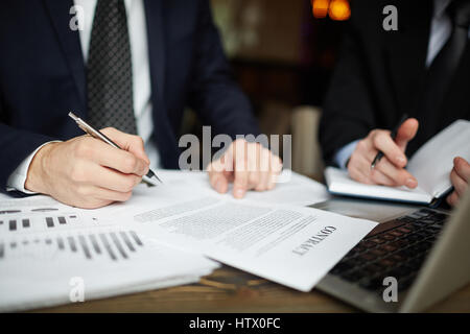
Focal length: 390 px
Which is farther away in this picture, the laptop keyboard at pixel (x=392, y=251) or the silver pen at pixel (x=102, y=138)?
For the laptop keyboard at pixel (x=392, y=251) versus the silver pen at pixel (x=102, y=138), the deeper object is the silver pen.
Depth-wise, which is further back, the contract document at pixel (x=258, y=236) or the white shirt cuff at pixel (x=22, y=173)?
Given the contract document at pixel (x=258, y=236) and the white shirt cuff at pixel (x=22, y=173), the farther one from the lens is the white shirt cuff.
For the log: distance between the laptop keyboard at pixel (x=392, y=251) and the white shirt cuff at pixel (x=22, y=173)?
A string stretched from the laptop keyboard at pixel (x=392, y=251) to the white shirt cuff at pixel (x=22, y=173) would measure 44.6 centimeters.
